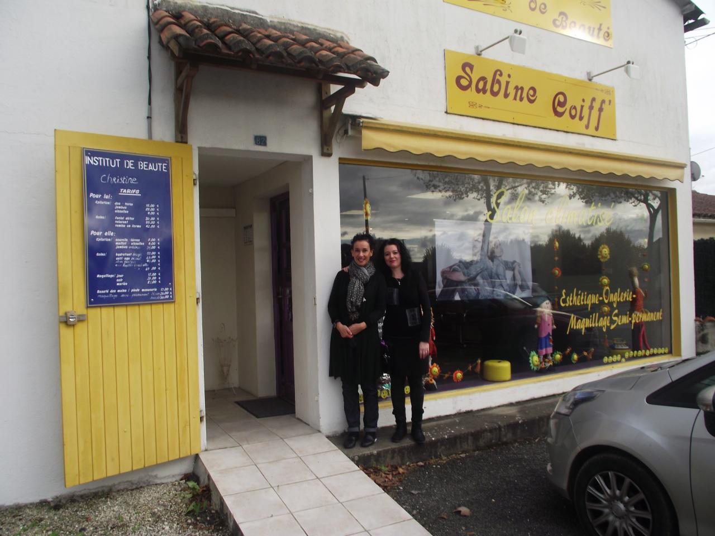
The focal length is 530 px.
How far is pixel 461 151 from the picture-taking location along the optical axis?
5.65 meters

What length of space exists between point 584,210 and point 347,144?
159 inches

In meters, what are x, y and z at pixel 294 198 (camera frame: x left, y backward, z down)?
(0.66, -5.52, -0.72)

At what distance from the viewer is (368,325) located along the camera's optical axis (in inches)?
191

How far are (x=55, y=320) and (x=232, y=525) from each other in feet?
6.63

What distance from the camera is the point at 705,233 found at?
61.0 ft

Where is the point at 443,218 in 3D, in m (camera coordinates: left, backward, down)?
(-1.02, -6.29, -0.58)

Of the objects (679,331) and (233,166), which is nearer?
(233,166)

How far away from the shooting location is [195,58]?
4016 millimetres

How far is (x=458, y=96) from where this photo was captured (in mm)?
6086

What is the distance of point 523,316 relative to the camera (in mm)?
6871

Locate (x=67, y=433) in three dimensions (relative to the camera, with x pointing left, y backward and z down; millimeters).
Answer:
(2090, -3836, 1193)

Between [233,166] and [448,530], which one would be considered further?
[233,166]

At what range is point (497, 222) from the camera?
22.0 feet

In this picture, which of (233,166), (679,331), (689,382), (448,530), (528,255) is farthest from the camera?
(679,331)

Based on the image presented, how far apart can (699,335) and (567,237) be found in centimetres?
438

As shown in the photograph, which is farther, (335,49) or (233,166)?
(233,166)

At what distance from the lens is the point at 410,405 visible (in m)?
5.65

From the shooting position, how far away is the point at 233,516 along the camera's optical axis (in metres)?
3.62

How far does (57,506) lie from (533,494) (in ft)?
12.1

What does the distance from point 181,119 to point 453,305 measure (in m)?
3.59

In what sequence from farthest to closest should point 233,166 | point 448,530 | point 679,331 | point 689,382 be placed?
1. point 679,331
2. point 233,166
3. point 448,530
4. point 689,382

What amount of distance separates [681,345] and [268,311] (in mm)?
6425
